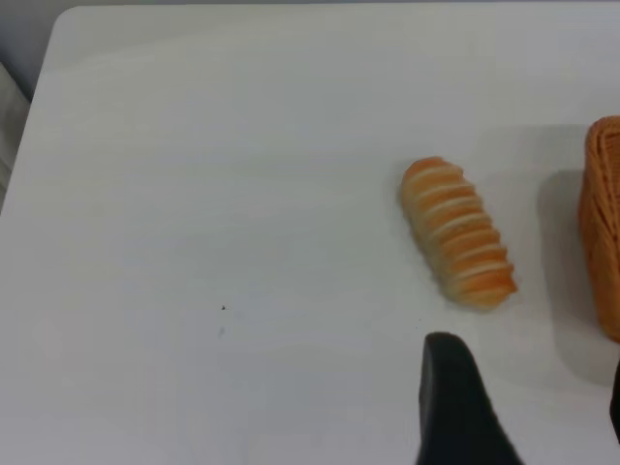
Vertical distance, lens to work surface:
477 mm
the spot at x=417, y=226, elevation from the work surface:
15 mm
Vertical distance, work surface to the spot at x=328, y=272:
0 mm
